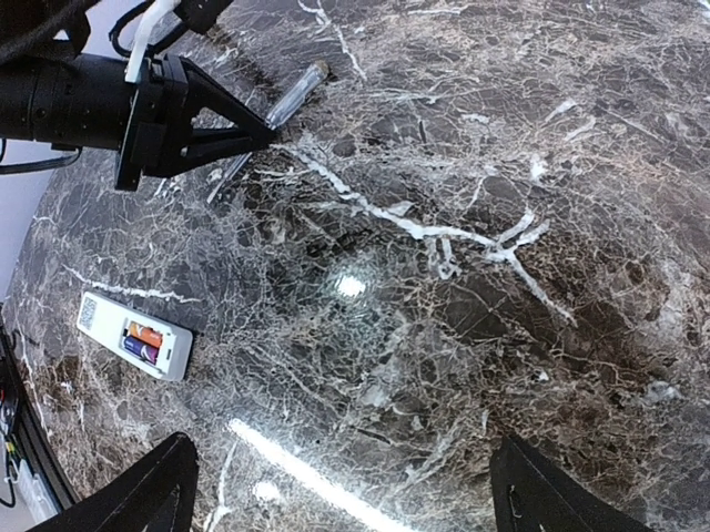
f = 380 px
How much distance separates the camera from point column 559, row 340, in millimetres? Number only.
144
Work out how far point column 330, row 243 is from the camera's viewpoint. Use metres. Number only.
0.21
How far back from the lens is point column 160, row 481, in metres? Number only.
0.07
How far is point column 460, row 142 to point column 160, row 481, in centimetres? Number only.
20
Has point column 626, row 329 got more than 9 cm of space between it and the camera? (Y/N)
Y
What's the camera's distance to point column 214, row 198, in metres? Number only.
0.27
